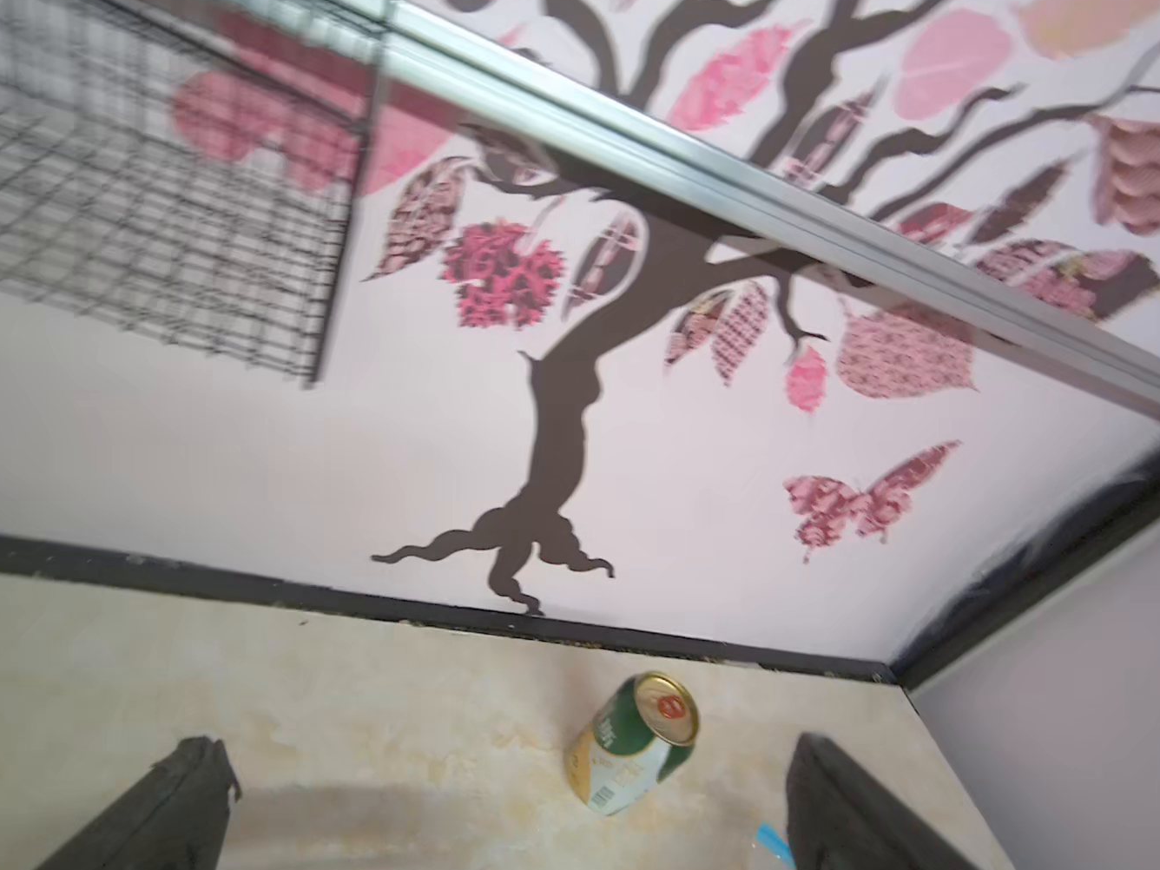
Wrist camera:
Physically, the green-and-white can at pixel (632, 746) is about 4.7 inches in length.
